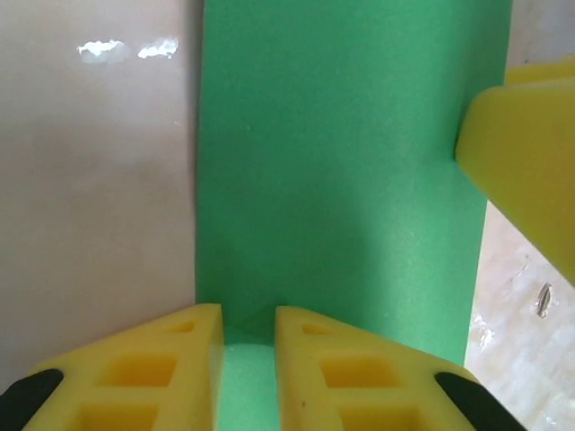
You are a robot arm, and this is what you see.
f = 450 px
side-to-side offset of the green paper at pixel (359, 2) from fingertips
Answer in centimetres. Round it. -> Around 2 centimetres to the right.
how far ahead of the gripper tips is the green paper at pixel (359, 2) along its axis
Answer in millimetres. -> Approximately 23 millimetres.
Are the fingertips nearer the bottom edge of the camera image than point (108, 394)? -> No.
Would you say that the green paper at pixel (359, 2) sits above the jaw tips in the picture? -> Yes.
